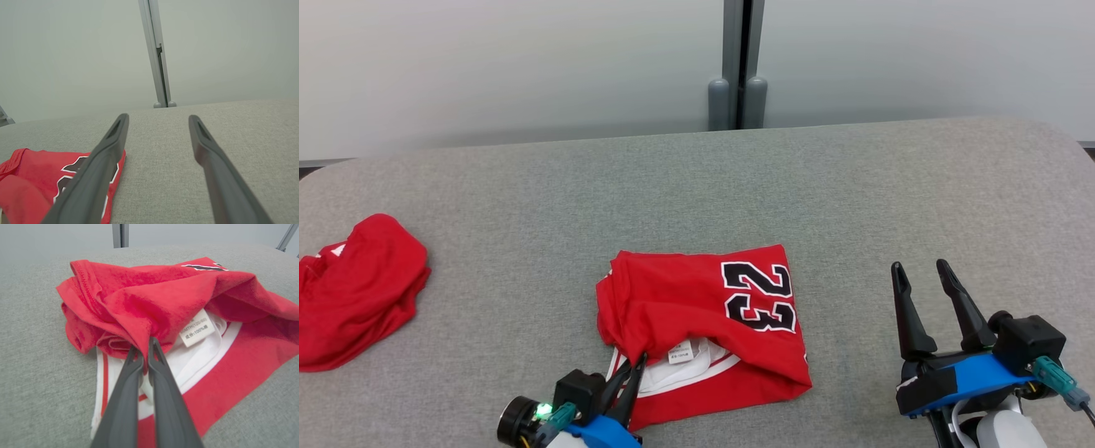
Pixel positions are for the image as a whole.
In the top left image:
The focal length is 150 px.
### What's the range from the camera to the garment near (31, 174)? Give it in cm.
23.7 cm

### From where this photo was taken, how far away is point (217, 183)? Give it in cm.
6.2 cm

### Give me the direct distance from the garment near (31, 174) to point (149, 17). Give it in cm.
57.6 cm

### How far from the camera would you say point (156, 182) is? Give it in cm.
21.4 cm

